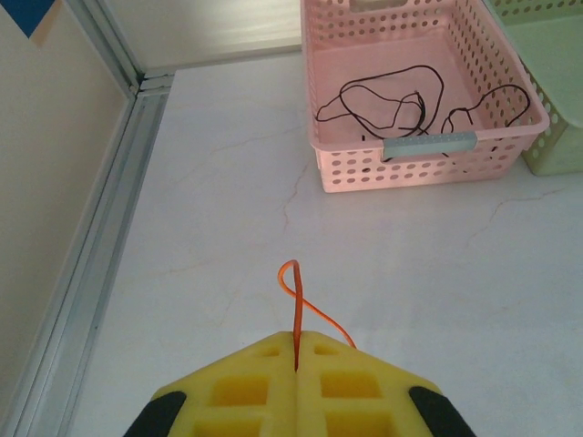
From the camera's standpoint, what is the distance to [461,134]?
1.013ft

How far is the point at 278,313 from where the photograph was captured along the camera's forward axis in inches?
13.03

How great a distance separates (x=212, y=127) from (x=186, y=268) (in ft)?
0.674

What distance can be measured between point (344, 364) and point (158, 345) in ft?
0.995

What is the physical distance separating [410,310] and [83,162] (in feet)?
1.495

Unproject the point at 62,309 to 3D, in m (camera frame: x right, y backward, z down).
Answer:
(-0.244, -0.377, 0.098)

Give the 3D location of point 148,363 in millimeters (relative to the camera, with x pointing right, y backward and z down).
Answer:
(-129, -322, 132)

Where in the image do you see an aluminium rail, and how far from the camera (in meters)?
(109, 208), 0.438 meters

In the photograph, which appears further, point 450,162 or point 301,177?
point 301,177

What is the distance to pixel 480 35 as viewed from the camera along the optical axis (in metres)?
0.409

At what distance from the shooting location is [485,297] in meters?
0.313

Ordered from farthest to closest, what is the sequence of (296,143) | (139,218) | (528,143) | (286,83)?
(286,83) → (296,143) → (139,218) → (528,143)

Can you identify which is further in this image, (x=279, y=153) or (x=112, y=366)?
(x=279, y=153)

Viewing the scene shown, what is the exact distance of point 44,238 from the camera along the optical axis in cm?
41.3

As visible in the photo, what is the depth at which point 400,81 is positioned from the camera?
0.471 m

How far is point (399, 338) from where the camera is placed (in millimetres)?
305

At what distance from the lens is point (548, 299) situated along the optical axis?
305 mm

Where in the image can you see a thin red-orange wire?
(300, 300)

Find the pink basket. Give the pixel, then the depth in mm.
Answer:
[428,147], 309 mm

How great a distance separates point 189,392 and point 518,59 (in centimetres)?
41.8
